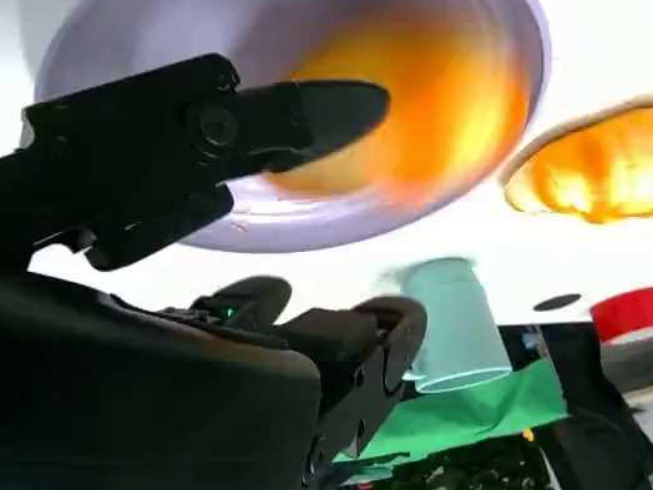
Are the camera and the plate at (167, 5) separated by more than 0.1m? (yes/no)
yes
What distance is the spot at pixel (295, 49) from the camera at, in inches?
roughly 7.2in
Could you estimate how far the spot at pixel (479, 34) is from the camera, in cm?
roughly 17.8cm
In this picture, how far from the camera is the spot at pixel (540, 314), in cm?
roughly 59.4cm
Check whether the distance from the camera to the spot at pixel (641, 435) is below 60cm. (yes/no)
no
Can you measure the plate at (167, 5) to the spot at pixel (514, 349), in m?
roughly 1.029m
